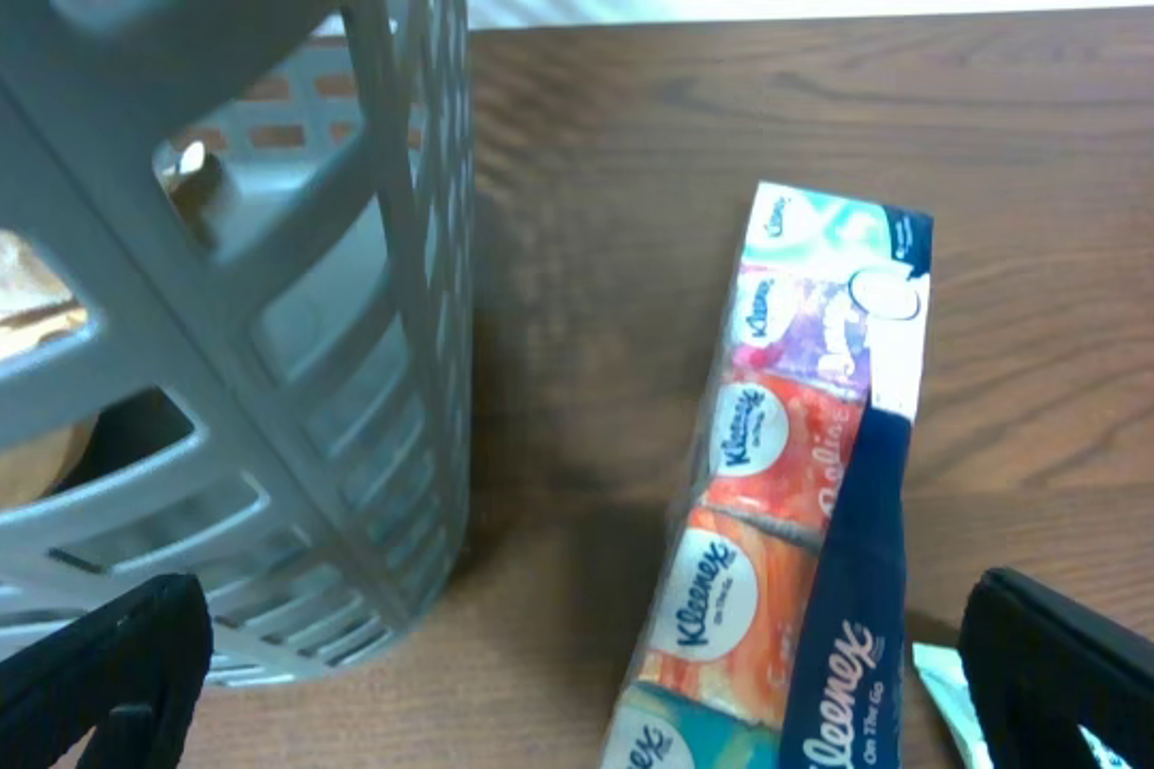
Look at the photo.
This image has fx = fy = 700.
Would the red packet @ (x=783, y=430) sit on the right once the photo is rotated through 180 degrees?
a: no
b: yes
a
Does a rightward nudge carry the Kleenex tissue pack @ (x=763, y=671) away from the centre or toward the centre of the image?
a: toward the centre
b: away from the centre
b
Moving sideways at a steady speed, the red packet @ (x=783, y=430) would exit the picture slowest by heading which way, left or right?
a: right
b: left
b
Viewed in portrait after a clockwise quarter-turn, does the Kleenex tissue pack @ (x=763, y=671) lie toward the bottom or top?
a: bottom
b: top
a
